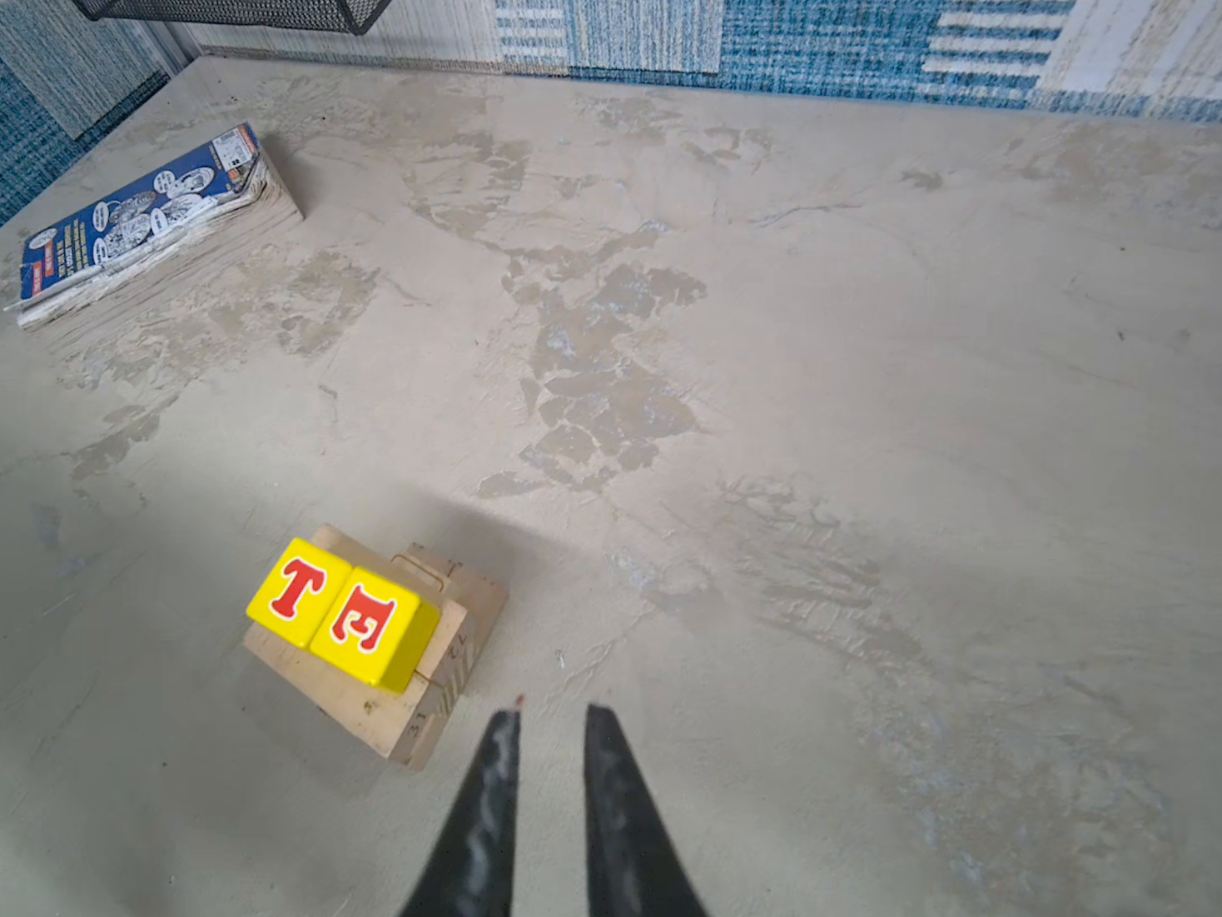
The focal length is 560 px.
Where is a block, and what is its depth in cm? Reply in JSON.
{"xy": [380, 625], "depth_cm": 18.2}
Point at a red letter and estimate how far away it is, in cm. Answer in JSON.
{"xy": [308, 575], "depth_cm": 19.6}
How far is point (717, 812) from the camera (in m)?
0.205
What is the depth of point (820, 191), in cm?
35.2
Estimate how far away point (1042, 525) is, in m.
0.233
